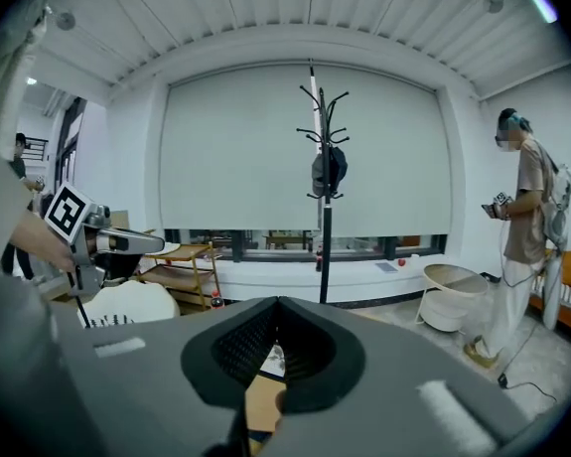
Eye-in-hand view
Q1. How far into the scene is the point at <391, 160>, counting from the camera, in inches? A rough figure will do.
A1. 49 in

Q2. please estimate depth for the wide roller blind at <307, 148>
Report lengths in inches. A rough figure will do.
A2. 50 in

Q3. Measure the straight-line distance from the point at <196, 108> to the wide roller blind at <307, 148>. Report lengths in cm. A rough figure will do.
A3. 129 cm

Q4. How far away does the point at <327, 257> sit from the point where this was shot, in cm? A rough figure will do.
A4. 90 cm

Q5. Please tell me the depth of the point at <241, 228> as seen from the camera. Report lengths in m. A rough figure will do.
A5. 1.41 m

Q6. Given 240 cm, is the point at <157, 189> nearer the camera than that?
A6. yes

